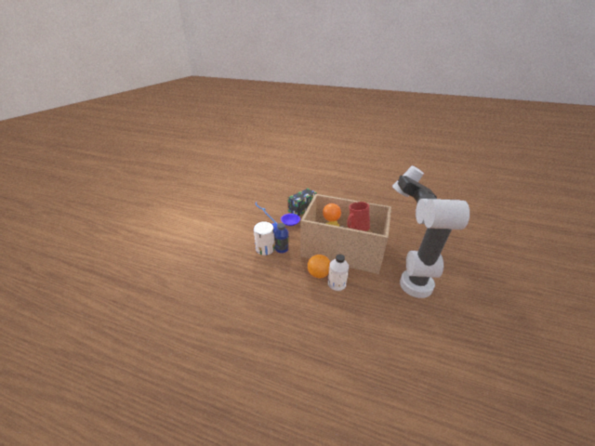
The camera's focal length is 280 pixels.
camera range to the surface at (370, 246)	971 millimeters
depth at the mug at (359, 216)	1001 millimeters
direct distance the mug at (359, 216)–the box at (300, 202)	362 millimeters
farthest of the surface at (40, 181) and the surface at (313, 268)	The surface at (40, 181)
the surface at (380, 282) distance from viewpoint	993 millimeters
larger camera distance the box at (300, 202) or the bottle at (281, 239)	The box
